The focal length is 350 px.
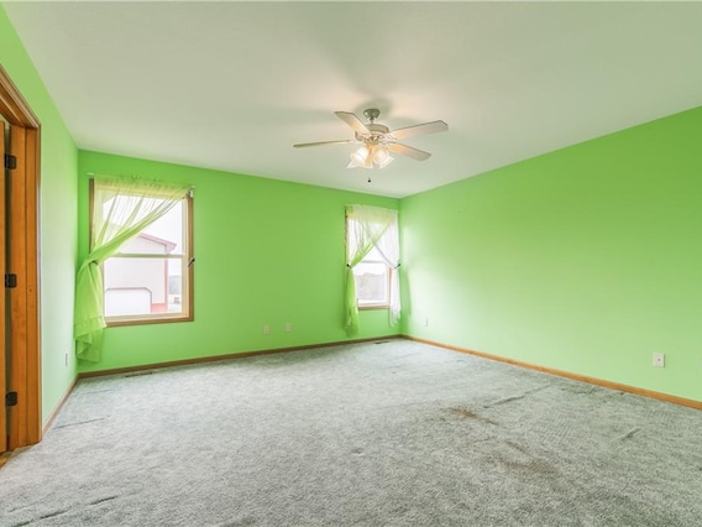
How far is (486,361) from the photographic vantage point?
430 centimetres

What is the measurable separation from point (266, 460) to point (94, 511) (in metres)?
0.80

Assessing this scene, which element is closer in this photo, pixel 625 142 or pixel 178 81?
pixel 178 81

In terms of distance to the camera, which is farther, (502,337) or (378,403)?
(502,337)

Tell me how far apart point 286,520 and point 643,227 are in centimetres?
358

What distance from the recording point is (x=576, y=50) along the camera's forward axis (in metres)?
2.06

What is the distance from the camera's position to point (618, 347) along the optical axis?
3231 millimetres

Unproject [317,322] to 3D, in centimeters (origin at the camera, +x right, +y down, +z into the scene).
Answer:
(-49, 85, 515)

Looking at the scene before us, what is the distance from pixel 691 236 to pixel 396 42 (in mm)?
2827

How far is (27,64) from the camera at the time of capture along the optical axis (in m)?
2.18

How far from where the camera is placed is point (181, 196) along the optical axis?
417 cm

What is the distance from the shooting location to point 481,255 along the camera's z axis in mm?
4597

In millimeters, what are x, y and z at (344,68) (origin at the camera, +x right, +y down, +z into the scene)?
(-40, -1243, 2253)

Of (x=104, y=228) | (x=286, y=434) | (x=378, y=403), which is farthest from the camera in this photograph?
(x=104, y=228)

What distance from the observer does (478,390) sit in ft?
10.7

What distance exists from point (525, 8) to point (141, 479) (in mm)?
3123

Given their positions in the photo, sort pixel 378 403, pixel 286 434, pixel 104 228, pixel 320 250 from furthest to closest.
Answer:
pixel 320 250 > pixel 104 228 > pixel 378 403 > pixel 286 434

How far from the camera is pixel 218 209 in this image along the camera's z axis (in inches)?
176

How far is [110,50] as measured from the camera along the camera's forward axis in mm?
2125

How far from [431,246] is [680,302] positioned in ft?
9.76

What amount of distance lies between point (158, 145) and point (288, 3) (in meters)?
2.50

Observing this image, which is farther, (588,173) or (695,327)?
(588,173)

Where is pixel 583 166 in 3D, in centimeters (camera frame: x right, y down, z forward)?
(235, -98, 349)
